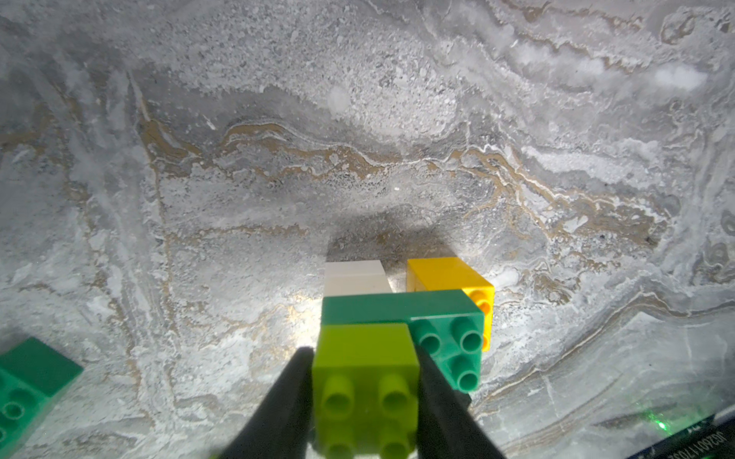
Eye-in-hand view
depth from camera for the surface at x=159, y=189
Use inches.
4.9 inches.
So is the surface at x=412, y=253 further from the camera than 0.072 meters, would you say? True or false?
True.
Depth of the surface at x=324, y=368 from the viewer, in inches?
2.7 inches.
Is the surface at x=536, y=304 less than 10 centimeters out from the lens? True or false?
False.
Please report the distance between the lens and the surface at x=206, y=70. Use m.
0.116 meters.
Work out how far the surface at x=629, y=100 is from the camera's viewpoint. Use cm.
13.6 centimeters.
